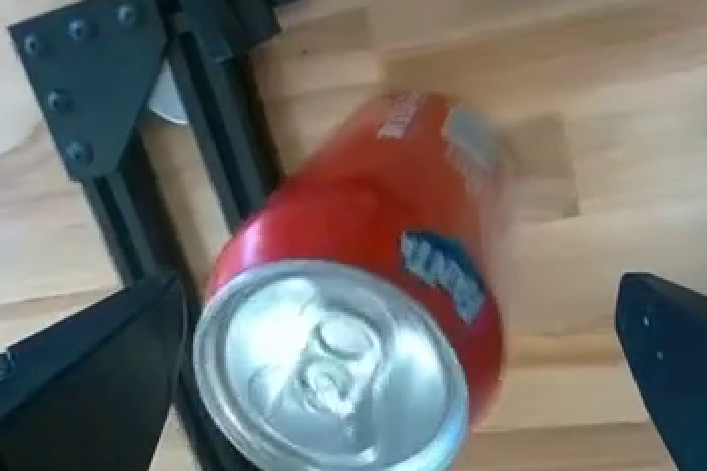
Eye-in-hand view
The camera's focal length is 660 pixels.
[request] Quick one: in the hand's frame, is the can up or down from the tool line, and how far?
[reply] Down 1 centimeter.
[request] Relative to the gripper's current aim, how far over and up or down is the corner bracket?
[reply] Left 10 centimeters, up 1 centimeter.
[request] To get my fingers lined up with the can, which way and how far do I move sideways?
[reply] Left 1 centimeter.
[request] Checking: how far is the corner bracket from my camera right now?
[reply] About 23 centimeters.
